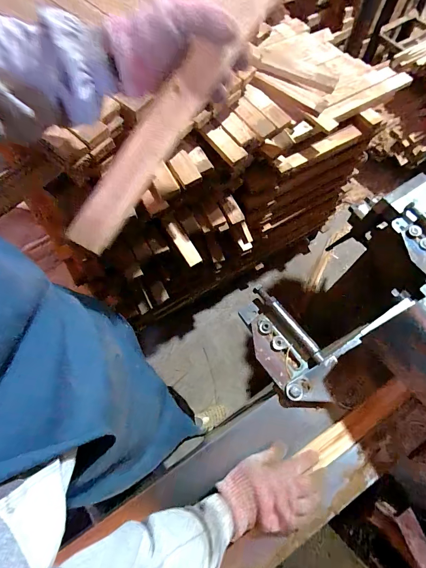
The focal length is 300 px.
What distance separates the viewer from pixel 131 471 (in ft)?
1.726

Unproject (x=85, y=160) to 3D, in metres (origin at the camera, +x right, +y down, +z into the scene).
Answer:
(-0.197, -0.190, 0.467)

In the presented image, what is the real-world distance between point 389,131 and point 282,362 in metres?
1.534

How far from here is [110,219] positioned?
14.51 inches

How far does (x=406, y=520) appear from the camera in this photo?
82.0 cm

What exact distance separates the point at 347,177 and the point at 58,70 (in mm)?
1062

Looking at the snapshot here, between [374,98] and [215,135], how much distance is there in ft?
1.918

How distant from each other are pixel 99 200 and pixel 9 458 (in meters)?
0.269

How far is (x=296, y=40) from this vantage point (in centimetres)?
103.4

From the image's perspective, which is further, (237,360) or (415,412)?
(237,360)

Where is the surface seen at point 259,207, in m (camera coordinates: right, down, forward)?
(0.149, -0.247, 0.983)

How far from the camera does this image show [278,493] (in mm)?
469

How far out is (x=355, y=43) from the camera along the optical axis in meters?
1.633

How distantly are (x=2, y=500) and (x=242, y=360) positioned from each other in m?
1.261

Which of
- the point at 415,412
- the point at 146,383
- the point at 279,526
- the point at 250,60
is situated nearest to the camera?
the point at 250,60

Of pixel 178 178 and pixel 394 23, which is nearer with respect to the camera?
pixel 178 178

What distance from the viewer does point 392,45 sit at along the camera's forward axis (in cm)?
159.5

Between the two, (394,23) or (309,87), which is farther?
(394,23)

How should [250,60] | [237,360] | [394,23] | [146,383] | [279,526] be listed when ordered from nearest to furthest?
[250,60] < [279,526] < [146,383] < [237,360] < [394,23]

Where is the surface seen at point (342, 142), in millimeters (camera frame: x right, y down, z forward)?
(388, -425, 906)

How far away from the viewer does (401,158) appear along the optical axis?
1551 mm

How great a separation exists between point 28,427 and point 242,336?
126.1 cm

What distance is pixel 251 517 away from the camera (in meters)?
0.466
